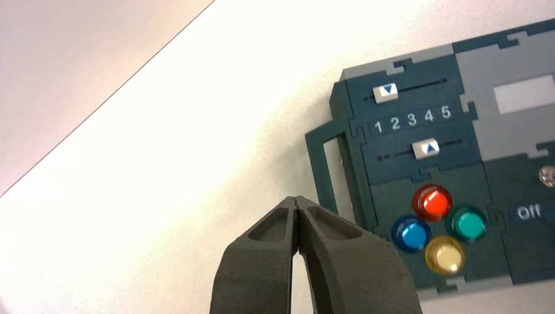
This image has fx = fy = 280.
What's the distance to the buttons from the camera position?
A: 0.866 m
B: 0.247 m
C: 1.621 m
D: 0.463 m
B: 0.247 m
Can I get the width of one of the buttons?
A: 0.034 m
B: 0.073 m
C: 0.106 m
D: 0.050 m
A: 0.034 m
